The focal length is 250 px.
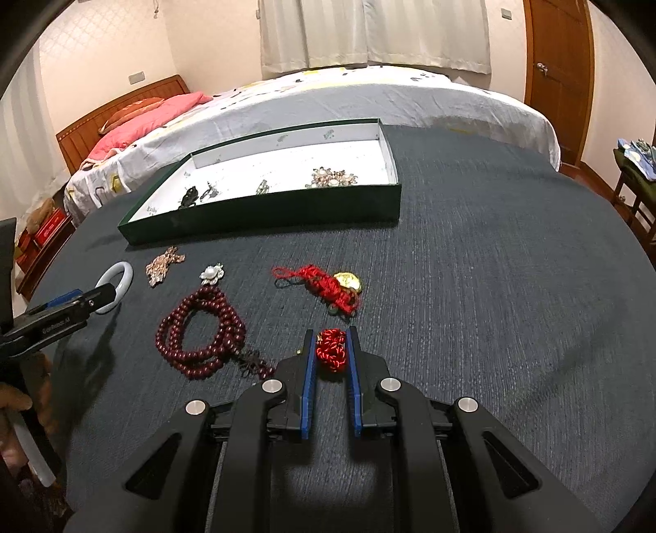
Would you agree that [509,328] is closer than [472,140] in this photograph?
Yes

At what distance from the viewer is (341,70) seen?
121.9 cm

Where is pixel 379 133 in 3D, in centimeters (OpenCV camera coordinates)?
(6.8, -19.8, 30.9)

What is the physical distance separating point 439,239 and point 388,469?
162mm

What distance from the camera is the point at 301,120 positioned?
472mm

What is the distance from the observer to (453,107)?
0.386 m

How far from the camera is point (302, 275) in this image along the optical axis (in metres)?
0.168

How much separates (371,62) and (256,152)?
161.4 centimetres

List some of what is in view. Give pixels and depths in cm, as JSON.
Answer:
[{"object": "pearl flower brooch", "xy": [333, 178], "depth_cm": 24.4}, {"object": "red knot", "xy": [331, 350], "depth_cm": 11.8}]

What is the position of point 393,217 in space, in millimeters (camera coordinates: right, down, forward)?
(50, -47, 198)

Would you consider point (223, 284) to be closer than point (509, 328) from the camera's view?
No

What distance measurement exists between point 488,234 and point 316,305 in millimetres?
151

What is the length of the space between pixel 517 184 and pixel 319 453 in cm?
32.8

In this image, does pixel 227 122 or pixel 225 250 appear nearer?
pixel 225 250

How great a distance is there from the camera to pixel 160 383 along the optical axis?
13.0 centimetres

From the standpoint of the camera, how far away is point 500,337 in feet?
0.401

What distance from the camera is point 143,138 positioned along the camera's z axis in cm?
74.6

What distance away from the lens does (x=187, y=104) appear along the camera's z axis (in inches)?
43.43
